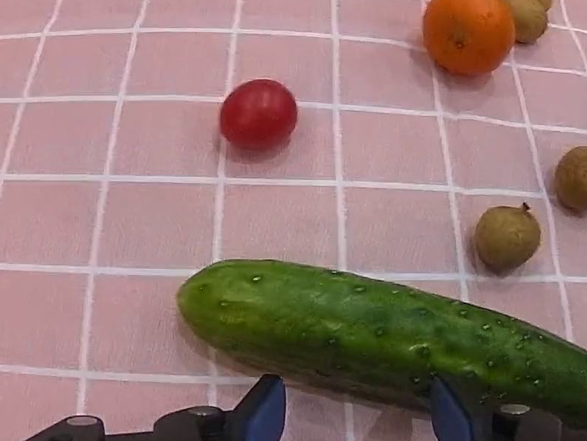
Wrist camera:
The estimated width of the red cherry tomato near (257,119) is 0.03 m.
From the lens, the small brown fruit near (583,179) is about 0.22 m away.
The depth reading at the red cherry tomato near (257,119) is 0.20 m.
